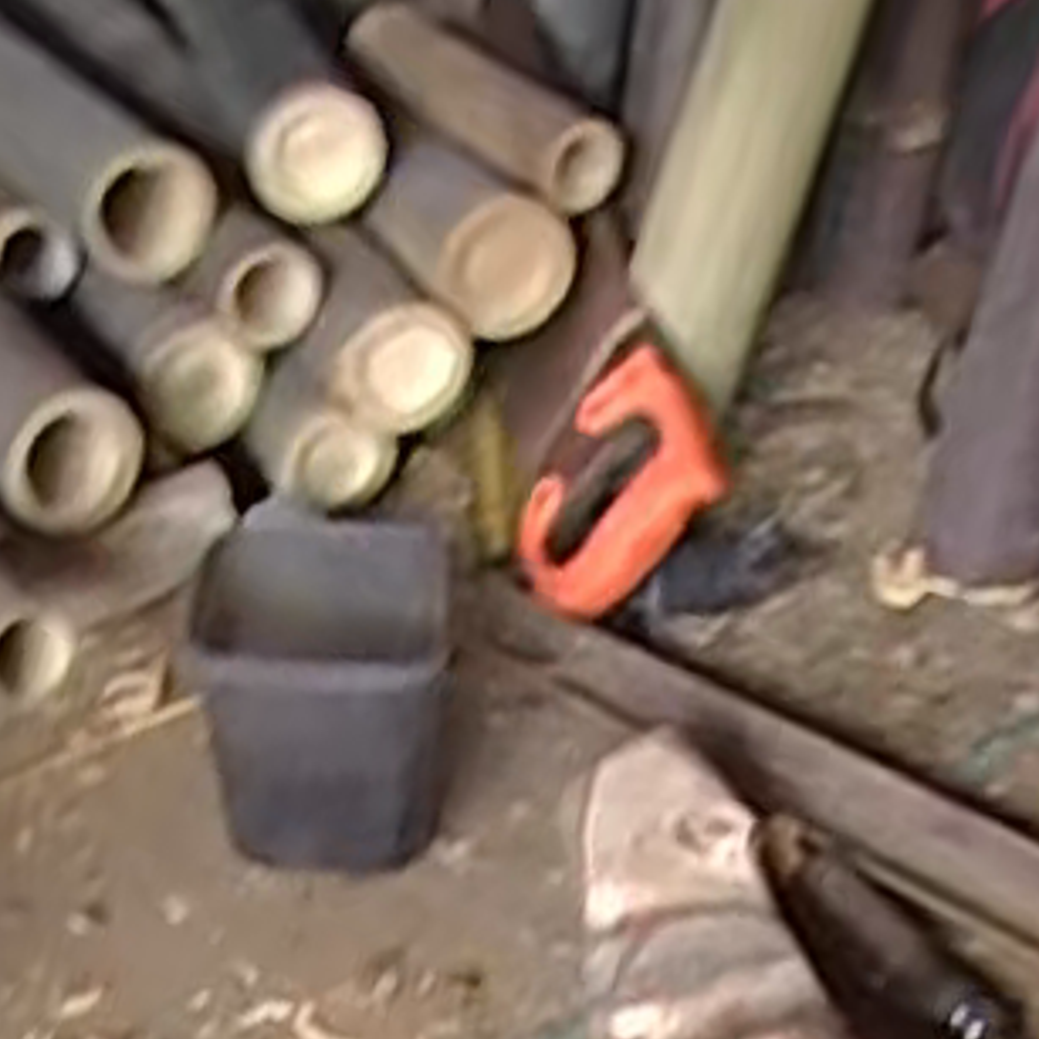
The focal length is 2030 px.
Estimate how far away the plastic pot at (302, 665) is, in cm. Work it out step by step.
Edges: (298, 507), (298, 870)
Actual span ≈ 16.4 cm
Span in pixels = 870 - 507 = 363 px
Distance from the camera = focal length × actual span / span in pixels = 2030 × 16.4 / 363 = 91.7 cm
